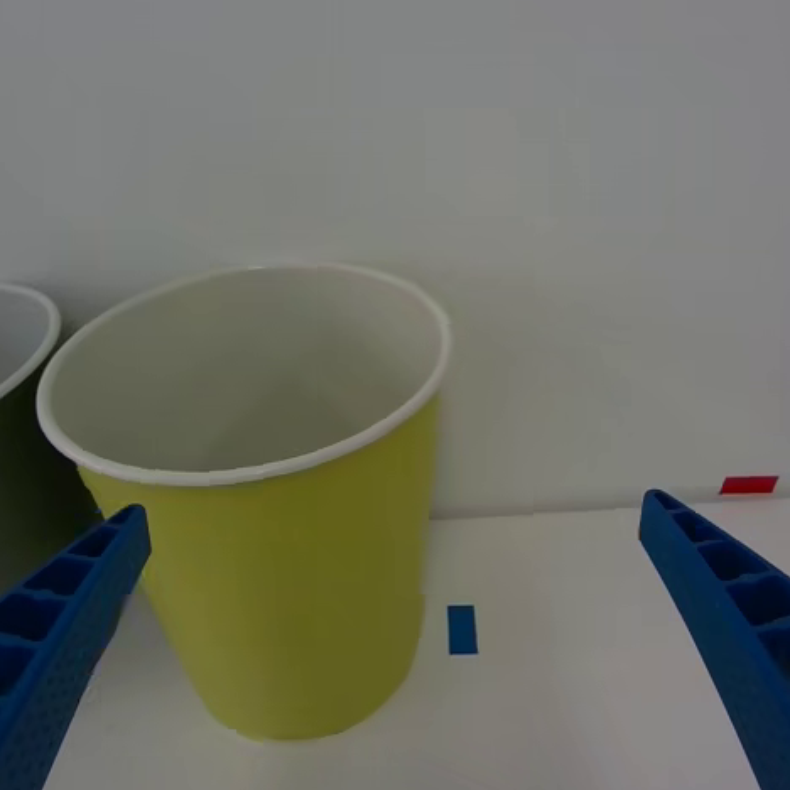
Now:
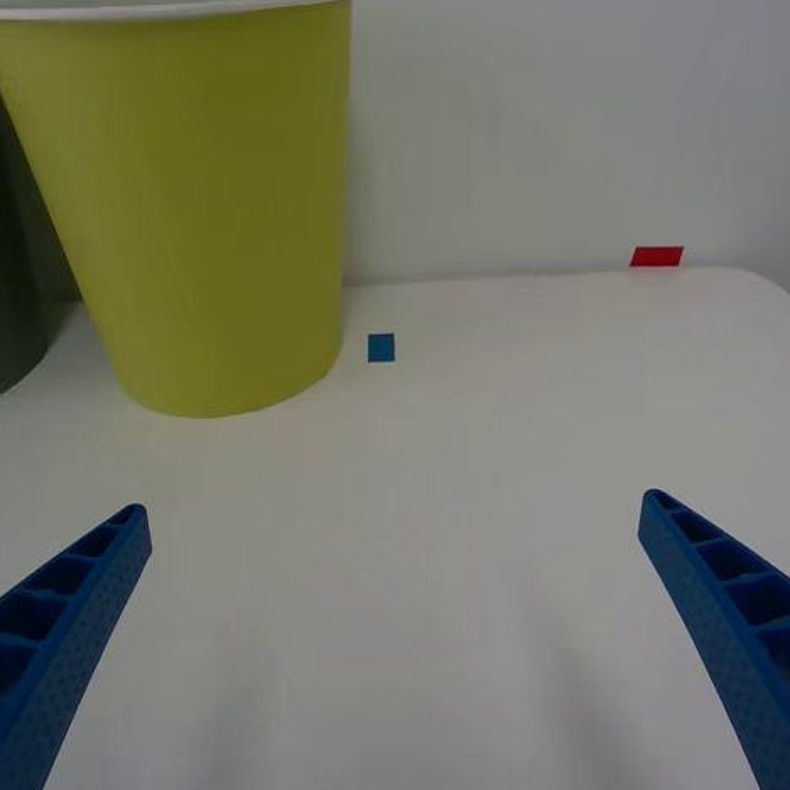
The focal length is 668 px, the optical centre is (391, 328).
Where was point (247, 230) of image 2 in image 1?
[336, 607]
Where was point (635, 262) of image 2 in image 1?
[725, 489]
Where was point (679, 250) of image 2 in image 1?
[773, 479]
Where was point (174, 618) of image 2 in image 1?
out of view
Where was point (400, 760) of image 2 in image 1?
out of view
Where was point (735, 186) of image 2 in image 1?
out of view
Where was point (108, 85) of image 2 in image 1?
[199, 525]
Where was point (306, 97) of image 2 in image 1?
[400, 485]
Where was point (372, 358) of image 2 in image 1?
[452, 649]
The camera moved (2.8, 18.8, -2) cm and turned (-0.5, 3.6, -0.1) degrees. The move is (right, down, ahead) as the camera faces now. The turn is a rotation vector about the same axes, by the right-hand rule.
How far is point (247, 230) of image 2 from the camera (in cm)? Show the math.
In image 1: (336, 607)
Lens distortion: small
Corrected for the turn = (336, 607) rotated by (0.5, -3.6, 0.1) degrees = (293, 602)
Shift in y = 602 - 230 = 372 px
Pixels from centre = 602 - 328 = 274 px
Depth = (focal length * move down - pixels from centre * move ahead) / shift = (668 * 18.8 - 274 * (-2)) / 372 = (12558.4 - (-548)) / 372 = 13106.4 / 372 = 35.2 cm
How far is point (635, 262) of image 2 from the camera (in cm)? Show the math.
In image 1: (725, 489)
Lens distortion: small
Corrected for the turn = (725, 489) rotated by (0.5, -3.6, 0.1) degrees = (673, 479)
Shift in y = 479 - 262 = 217 px
Pixels from centre = 479 - 328 = 151 px
Depth = (focal length * move down - pixels from centre * move ahead) / shift = (668 * 18.8 - 151 * (-2)) / 217 = (12558.4 - (-302)) / 217 = 12860.4 / 217 = 59.3 cm
